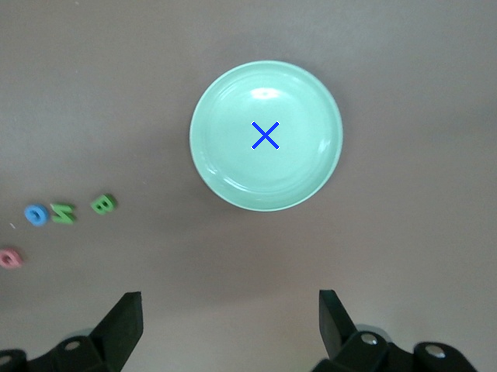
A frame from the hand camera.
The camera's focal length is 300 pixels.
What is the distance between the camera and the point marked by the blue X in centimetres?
The depth is 41.3 centimeters.
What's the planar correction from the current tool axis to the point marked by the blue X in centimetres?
Move 3.5 centimeters to the right and 10.2 centimeters up.
